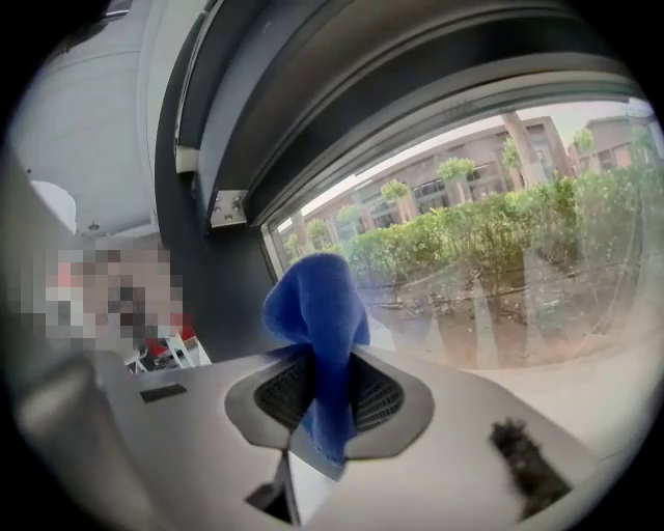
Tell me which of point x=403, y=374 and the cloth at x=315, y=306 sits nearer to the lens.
The closer one is point x=403, y=374.

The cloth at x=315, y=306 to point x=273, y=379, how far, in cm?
They're about 4.7 centimetres apart.

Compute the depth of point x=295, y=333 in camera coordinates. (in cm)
The camera is 10.4 centimetres from point x=295, y=333.

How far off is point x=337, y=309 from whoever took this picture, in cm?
9.3 centimetres, roughly.

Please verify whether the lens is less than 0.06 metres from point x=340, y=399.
no

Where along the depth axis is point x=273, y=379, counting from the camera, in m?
Close to 0.061 metres.

